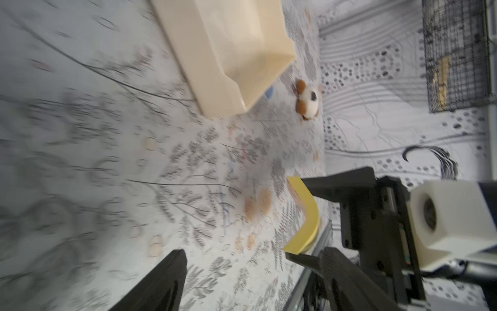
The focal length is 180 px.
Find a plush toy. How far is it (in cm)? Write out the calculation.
Pixel: (308, 103)
Edges: (297, 100), (319, 99)
Size in the image = √((319 − 297)² + (100 − 99)²) = 22 px
Actual size ≈ 5.0 cm
Depth = focal length × actual size / size in the image = 180 × 5.0 / 22 = 40.9 cm
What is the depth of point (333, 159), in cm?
73.5
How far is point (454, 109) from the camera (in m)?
0.504
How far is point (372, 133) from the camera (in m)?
0.661
